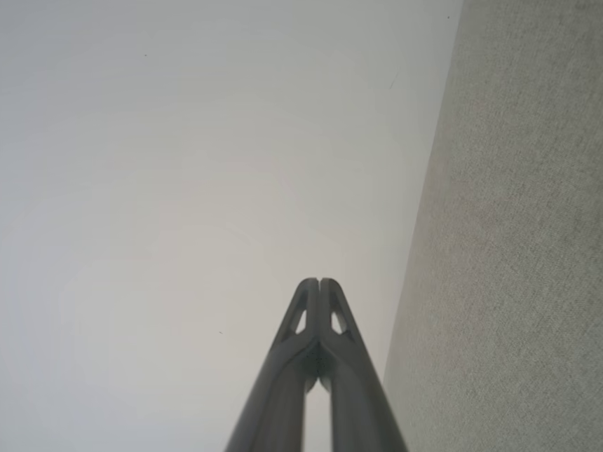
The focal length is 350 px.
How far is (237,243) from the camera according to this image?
59.9cm

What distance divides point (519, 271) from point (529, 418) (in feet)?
0.268

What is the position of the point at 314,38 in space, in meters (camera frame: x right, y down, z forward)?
(0.018, -0.260, 0.480)

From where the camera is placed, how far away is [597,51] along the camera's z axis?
0.469 ft

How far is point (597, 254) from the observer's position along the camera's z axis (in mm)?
142

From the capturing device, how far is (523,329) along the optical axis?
0.621 ft

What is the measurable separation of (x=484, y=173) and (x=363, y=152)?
33.0 centimetres

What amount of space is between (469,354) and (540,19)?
221mm

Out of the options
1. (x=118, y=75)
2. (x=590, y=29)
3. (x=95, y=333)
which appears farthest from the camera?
(x=95, y=333)

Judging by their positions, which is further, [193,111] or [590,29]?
[193,111]

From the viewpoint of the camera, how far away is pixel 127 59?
1.557ft

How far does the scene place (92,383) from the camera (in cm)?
72.7

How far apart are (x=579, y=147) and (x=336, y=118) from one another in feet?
1.327

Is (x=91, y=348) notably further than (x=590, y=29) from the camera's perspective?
Yes

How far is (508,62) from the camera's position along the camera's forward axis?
0.698 feet

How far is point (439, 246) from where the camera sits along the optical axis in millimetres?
314

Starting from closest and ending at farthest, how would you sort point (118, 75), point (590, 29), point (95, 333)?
point (590, 29)
point (118, 75)
point (95, 333)

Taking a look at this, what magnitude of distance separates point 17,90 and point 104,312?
39.0cm

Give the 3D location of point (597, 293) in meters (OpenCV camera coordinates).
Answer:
(0.128, 0.029, 0.142)

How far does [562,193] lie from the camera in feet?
0.533

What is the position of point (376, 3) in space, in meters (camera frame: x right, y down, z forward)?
(0.100, -0.298, 0.457)

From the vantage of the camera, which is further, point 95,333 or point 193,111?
point 95,333

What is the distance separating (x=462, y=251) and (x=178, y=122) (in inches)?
16.98
